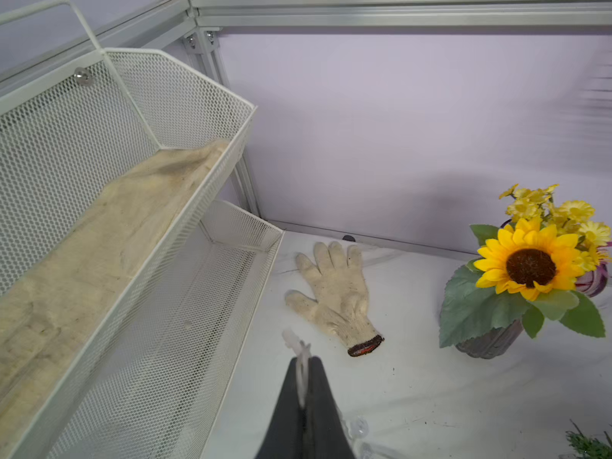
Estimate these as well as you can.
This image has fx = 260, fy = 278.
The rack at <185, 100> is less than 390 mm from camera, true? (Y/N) Y
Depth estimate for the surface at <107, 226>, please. Roughly 217 mm.
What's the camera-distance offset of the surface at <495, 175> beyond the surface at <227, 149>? About 219 mm further away.
